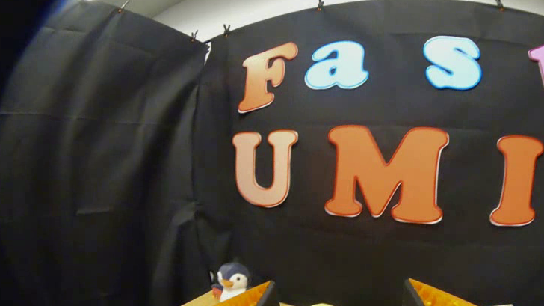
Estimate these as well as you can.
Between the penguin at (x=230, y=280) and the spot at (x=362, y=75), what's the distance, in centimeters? 84.6 cm
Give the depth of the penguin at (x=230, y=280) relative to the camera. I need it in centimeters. 60.6 cm
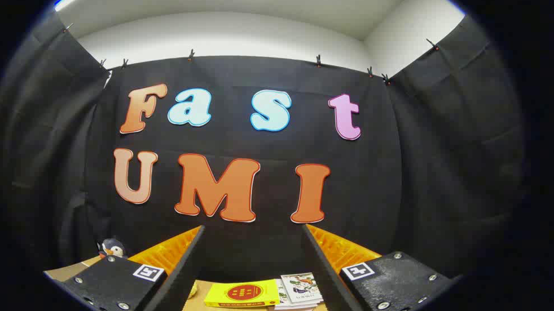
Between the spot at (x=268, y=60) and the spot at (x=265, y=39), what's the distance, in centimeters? 53.2 cm
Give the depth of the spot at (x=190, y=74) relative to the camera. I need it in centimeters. 91.1 cm
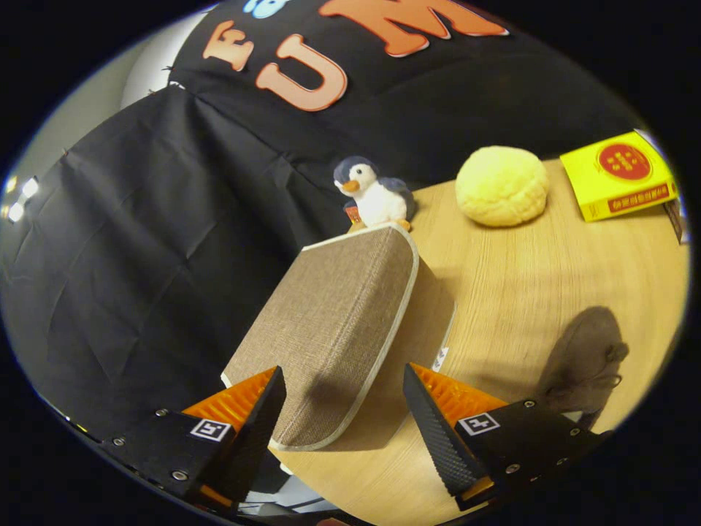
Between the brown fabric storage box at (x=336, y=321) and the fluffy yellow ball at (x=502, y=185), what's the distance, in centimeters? 30.4 cm
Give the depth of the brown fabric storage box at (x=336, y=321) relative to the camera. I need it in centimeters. 18.8 cm
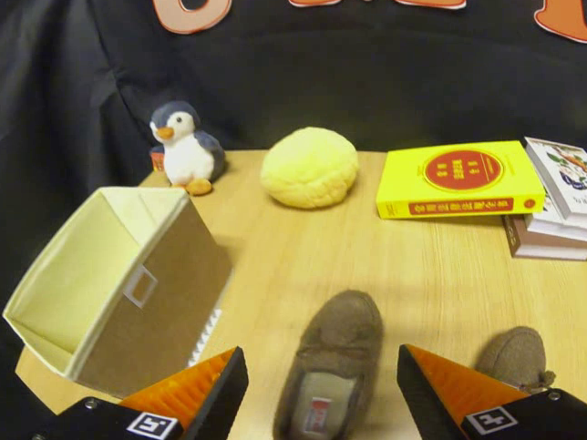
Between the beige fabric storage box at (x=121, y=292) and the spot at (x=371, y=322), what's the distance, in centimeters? 24.1 cm
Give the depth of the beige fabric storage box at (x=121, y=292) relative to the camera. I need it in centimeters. 23.7 cm
